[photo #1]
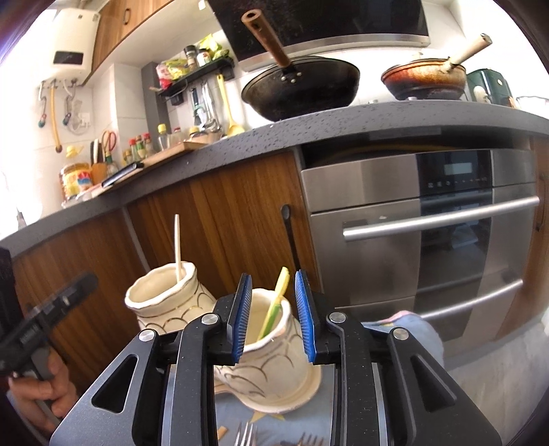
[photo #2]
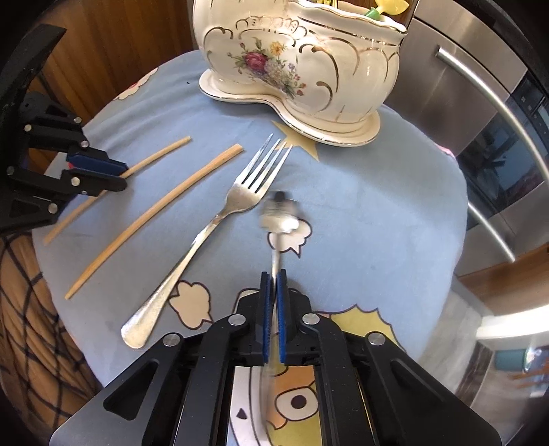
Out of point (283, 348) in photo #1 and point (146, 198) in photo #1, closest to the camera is point (283, 348) in photo #1.
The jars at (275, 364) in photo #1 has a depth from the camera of 136mm.
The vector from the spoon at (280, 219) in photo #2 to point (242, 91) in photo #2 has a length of 120mm.
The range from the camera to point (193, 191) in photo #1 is 401mm.
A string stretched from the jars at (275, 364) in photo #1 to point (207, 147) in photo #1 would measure 333mm.
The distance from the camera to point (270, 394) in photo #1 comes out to 138mm.
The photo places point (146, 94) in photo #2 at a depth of 185mm.
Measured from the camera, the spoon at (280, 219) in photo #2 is 143mm away.
